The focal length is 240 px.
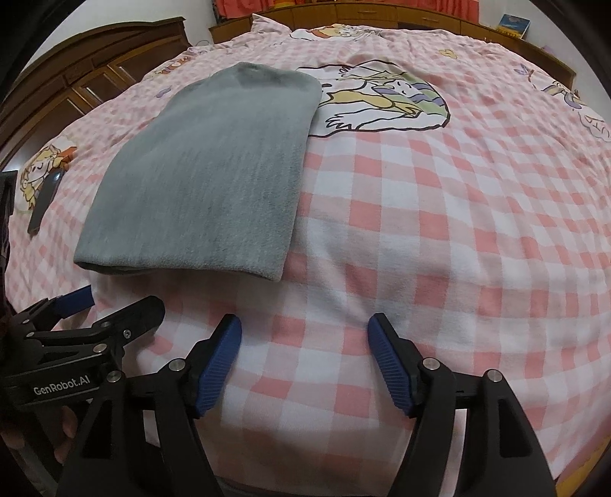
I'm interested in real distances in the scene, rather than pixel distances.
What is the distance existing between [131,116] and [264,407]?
2.033ft

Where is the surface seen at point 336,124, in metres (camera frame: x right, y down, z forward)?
(0.023, -0.102, 0.160)

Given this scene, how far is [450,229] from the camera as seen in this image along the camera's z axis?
0.108 m

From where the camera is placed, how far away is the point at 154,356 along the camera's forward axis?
0.346 ft

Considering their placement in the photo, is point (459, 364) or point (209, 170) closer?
point (459, 364)

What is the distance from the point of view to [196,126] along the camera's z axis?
0.451 feet

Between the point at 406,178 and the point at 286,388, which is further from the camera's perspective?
the point at 406,178

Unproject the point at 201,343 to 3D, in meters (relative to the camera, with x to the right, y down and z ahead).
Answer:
(-0.044, 0.036, 0.087)

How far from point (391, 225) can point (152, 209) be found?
12.9cm

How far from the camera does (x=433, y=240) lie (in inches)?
4.17

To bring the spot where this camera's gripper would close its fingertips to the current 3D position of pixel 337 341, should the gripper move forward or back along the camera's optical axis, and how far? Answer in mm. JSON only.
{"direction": "back", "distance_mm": 28}

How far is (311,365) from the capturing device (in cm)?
9.5

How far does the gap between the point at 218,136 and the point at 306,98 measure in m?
0.075

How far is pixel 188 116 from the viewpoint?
5.71 inches

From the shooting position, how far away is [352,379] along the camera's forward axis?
9.0 cm

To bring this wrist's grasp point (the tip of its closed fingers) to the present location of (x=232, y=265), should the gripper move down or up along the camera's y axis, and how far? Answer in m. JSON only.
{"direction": "up", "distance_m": 0.033}

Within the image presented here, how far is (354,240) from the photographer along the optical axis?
0.112 m

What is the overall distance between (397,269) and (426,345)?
0.038 m

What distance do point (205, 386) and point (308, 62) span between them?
18.45 inches

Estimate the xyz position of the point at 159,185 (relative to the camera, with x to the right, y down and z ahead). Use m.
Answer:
(-0.087, -0.042, 0.114)

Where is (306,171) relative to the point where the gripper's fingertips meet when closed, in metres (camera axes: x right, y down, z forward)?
(-0.001, -0.086, 0.002)

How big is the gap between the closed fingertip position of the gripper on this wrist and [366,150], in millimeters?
113

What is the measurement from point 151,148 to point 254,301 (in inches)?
5.44

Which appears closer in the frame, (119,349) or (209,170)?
(119,349)

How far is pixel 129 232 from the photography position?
0.353ft
